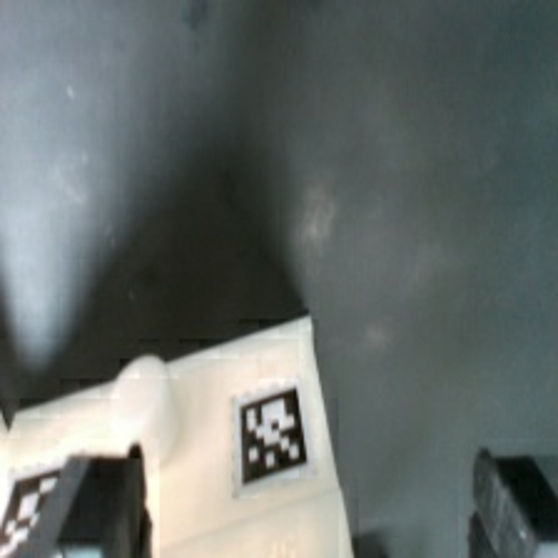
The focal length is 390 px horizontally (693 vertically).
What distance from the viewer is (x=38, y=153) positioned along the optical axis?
121mm

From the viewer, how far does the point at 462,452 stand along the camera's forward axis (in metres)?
0.19

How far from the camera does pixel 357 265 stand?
5.88 inches

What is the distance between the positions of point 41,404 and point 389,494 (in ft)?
0.50

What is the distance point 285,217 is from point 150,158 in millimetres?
46

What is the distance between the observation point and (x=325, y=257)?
0.480 ft

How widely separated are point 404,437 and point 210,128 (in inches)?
4.64

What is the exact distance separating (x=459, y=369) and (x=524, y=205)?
0.05 metres

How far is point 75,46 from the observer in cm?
11.4

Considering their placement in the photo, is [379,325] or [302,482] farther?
[379,325]

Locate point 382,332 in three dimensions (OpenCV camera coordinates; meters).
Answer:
(0.041, 0.013, 0.161)

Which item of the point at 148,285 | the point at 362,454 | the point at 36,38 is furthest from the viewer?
the point at 362,454

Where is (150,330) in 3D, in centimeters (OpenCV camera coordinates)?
(-4.9, 1.2, 14.5)

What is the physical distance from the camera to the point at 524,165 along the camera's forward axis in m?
0.15

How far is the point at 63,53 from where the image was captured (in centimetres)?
11.4

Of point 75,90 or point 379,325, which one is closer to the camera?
point 75,90

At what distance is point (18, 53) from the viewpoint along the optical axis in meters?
0.11

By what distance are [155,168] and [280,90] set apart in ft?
0.14

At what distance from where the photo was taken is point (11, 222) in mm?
126

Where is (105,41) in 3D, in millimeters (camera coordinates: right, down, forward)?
(-51, -38, 114)

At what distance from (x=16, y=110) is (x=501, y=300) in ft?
0.59

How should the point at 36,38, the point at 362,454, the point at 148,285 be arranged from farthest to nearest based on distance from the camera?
the point at 362,454
the point at 148,285
the point at 36,38
